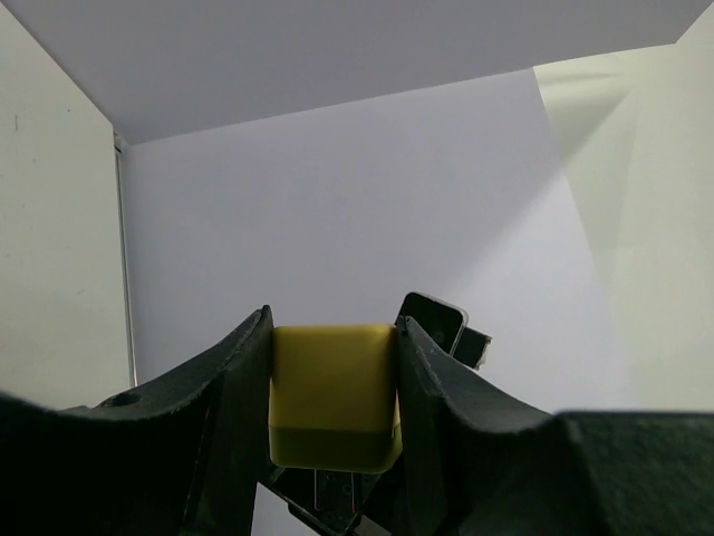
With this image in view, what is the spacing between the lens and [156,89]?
776 millimetres

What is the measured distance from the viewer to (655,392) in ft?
2.816

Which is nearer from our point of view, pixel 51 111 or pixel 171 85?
pixel 51 111

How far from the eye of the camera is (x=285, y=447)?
5.37 inches

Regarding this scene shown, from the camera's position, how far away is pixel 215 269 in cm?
82.9

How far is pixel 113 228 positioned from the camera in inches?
29.50

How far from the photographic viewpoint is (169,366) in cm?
78.3

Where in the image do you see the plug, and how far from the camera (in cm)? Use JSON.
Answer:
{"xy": [333, 391], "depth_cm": 13.5}

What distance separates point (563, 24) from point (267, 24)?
0.566m

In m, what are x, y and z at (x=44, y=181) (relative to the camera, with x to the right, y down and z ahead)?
(-0.418, -0.120, 0.580)

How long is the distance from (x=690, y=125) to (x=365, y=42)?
80.0cm

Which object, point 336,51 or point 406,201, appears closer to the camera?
point 336,51

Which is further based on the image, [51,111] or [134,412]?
[51,111]

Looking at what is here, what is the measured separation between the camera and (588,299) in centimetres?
80.5

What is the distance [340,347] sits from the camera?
0.136 metres

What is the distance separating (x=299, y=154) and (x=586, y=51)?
652 mm

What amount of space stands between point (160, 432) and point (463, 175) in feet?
2.869

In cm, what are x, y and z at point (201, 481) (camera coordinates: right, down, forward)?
(-2.7, 3.7, 7.7)
